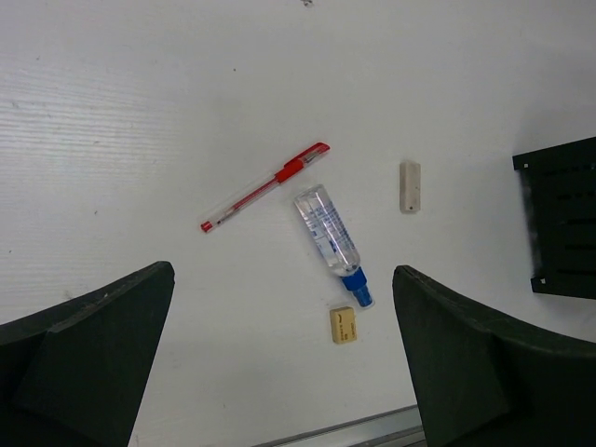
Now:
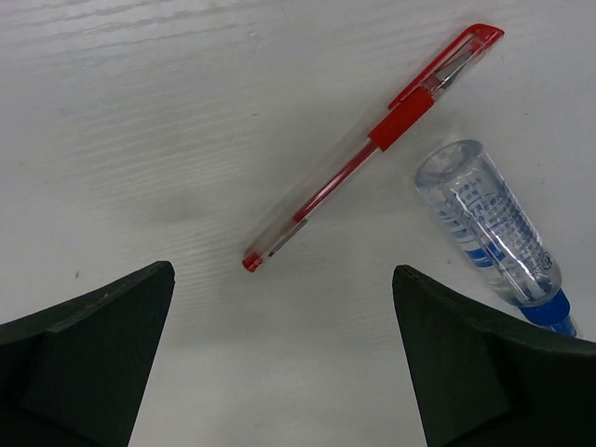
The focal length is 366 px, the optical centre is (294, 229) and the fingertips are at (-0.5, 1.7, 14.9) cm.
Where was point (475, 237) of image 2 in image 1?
[322, 232]
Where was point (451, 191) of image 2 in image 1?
[311, 206]
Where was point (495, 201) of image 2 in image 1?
[331, 215]
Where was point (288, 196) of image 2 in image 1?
[232, 195]
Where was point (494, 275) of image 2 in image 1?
[330, 259]
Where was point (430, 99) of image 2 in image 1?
[302, 165]
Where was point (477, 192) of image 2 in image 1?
[323, 210]
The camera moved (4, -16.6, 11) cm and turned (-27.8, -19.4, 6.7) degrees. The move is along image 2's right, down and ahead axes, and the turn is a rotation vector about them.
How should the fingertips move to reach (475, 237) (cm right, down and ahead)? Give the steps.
Same point in image 1: (322, 232)
Lens distortion: small
Without the rotation = (322, 232) rotated by (27.8, 19.4, -6.7) degrees = (459, 16)
Disparity in y = 16 - 237 = -221 px
Pixels from centre = 16 - 229 = -213 px
Depth = (focal length · move down - pixels from centre · move ahead) / disparity = (366 · (-16.6) - (-213) · 11) / (-221) = (-6075.6 - (-2343)) / (-221) = -3732.6 / (-221) = 16.9 cm
Right of the camera = (x - centre x) · depth / focal length = (475 - 294) · 16.9 / 366 = 8.4 cm
Down from the camera = (y - centre y) · depth / focal length = (237 - 229) · 16.9 / 366 = 0.4 cm
From the fingertips = (right, down, depth) - fingertips = (8.4, 0.4, 16.9) - (-0.5, 1.7, 14.9) = (8.9, -1.3, 2.0) cm
Between the fingers? no
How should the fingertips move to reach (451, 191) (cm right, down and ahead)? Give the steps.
Same point in image 1: (311, 206)
Lens distortion: small
Without the rotation = (311, 206) rotated by (27.8, 19.4, -6.7) degrees = (444, -19)
Disparity in y = -19 - 191 = -210 px
Pixels from centre = -19 - 229 = -248 px
Depth = (focal length · move down - pixels from centre · move ahead) / disparity = (366 · (-16.6) - (-248) · 11) / (-210) = (-6075.6 - (-2728)) / (-210) = -3347.6 / (-210) = 15.9 cm
Right of the camera = (x - centre x) · depth / focal length = (451 - 294) · 15.9 / 366 = 6.8 cm
Down from the camera = (y - centre y) · depth / focal length = (191 - 229) · 15.9 / 366 = -1.7 cm
From the fingertips = (right, down, depth) - fingertips = (6.8, -1.7, 15.9) - (-0.5, 1.7, 14.9) = (7.3, -3.4, 1.0) cm
Between the fingers? no
